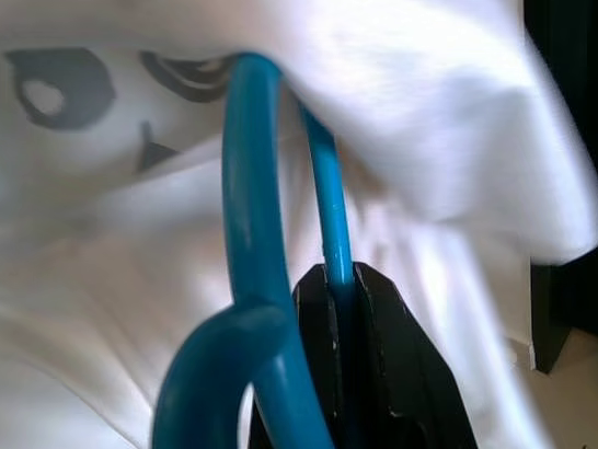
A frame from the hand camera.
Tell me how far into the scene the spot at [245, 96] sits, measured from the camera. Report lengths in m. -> 0.065 m
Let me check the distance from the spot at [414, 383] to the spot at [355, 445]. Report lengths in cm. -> 1.3 cm
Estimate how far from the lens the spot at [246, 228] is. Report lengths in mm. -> 61 mm
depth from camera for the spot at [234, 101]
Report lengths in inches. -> 2.6 in
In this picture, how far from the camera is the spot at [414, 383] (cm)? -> 6.7 cm
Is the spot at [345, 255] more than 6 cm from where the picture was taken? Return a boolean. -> true
